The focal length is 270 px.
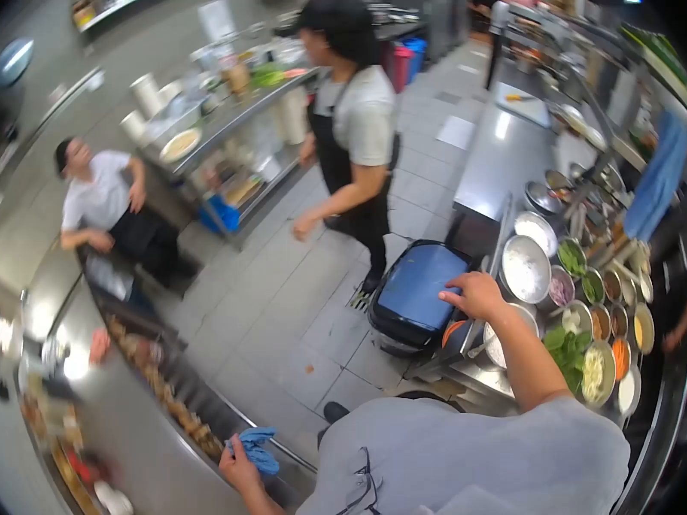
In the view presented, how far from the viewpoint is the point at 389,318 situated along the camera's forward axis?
3.072 ft

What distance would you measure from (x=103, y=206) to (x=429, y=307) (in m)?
1.684

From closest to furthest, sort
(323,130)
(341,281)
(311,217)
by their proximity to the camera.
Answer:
(323,130) → (311,217) → (341,281)

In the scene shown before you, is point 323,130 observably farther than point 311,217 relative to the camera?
No

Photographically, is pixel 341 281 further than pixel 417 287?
Yes

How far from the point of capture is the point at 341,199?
0.796m

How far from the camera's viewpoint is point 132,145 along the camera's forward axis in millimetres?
1176

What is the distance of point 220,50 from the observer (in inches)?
55.13

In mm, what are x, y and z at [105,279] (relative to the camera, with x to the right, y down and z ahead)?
(-1275, 112, 992)

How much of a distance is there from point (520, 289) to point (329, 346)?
3.720 ft

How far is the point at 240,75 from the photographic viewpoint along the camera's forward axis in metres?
1.456

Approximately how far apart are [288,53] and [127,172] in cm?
141.3

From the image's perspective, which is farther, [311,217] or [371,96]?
[311,217]

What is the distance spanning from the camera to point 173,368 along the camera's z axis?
1.163 m

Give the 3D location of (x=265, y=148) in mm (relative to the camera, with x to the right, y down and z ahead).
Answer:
(-588, -840, 1848)

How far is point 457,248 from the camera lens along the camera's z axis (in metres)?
1.023

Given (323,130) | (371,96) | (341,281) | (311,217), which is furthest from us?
(341,281)

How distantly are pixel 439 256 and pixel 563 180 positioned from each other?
27.44 inches

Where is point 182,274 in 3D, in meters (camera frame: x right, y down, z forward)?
(-1.201, 0.126, 1.712)

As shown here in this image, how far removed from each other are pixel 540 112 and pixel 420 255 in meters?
1.408

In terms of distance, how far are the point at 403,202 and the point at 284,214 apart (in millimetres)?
901

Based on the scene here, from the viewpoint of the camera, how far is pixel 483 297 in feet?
1.497

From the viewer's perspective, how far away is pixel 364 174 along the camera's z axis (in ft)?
2.345
